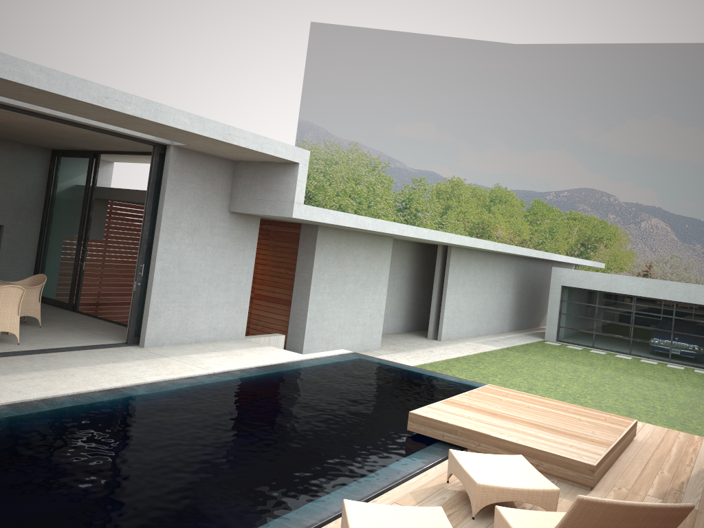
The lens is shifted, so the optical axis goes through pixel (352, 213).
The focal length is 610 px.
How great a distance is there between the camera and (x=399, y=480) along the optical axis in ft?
17.8

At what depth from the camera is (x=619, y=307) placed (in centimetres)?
2181

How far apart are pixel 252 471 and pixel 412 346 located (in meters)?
12.1

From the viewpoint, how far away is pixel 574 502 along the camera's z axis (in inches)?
132

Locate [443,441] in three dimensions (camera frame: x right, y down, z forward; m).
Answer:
(1.02, 2.53, 6.72)

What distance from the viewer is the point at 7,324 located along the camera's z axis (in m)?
8.58

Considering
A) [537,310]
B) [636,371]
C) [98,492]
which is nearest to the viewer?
[98,492]

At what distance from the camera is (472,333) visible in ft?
68.8

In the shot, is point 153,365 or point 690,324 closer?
point 153,365

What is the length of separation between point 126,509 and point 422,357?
1181 centimetres

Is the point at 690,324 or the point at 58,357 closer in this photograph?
the point at 58,357

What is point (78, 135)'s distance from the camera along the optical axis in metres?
10.1

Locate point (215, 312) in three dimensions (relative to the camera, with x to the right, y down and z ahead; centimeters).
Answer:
(-244, 178, 1085)

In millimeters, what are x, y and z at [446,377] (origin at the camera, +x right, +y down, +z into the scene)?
(1604, 2784, 10308)

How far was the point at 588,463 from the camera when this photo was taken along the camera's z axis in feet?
18.9

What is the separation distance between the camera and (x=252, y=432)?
6.24 metres

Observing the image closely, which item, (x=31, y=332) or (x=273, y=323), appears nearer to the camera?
(x=31, y=332)

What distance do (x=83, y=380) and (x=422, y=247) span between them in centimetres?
1441

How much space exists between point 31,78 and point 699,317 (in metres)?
21.2

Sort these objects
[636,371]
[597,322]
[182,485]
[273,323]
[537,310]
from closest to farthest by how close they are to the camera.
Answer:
1. [182,485]
2. [273,323]
3. [636,371]
4. [597,322]
5. [537,310]

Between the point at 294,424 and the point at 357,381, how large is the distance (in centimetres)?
260

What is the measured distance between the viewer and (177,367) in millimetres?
8622

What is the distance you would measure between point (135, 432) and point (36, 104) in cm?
422
